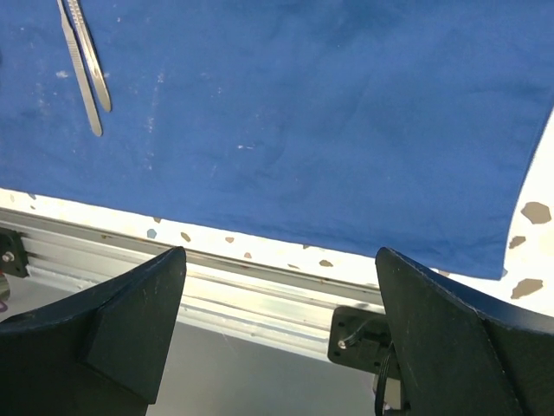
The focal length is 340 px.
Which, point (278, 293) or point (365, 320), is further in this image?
point (278, 293)

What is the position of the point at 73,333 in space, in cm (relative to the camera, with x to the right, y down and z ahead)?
(-4.3, 2.4, 6.9)

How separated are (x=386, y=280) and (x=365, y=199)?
0.146m

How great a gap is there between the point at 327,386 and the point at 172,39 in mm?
376

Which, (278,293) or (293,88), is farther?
(278,293)

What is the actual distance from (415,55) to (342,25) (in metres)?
0.052

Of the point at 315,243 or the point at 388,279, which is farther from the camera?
the point at 315,243

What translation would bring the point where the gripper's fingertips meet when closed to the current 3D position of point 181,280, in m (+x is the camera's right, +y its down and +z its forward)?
(-0.041, 0.010, -0.008)

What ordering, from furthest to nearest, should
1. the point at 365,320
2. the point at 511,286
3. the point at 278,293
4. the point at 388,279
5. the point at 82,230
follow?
the point at 82,230 > the point at 278,293 > the point at 365,320 > the point at 511,286 > the point at 388,279

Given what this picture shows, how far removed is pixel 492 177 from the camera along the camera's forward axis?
240 mm

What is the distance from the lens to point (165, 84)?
0.927ft

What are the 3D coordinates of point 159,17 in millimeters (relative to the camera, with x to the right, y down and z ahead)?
(-95, -149, 257)

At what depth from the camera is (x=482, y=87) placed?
0.721ft

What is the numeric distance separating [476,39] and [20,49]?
376mm

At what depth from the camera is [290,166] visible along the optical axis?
0.925 feet

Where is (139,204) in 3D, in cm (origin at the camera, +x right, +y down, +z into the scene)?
(-14.7, -0.9, 34.7)

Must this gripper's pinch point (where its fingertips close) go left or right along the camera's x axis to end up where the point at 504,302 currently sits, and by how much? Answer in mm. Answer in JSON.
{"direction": "right", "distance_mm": 57}

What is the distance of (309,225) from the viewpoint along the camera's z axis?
29.4cm

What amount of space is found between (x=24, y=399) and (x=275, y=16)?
0.248m

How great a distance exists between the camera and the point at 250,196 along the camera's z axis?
0.996ft

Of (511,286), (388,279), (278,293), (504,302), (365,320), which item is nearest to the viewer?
(504,302)

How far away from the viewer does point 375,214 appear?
0.900ft

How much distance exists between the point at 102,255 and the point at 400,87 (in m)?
0.372

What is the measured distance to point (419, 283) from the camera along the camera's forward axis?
102 mm

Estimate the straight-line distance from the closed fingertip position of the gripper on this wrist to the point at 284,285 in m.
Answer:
0.203

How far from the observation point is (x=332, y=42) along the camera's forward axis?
0.233 metres

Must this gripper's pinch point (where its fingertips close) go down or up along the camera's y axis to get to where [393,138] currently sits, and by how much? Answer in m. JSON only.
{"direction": "up", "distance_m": 0.073}
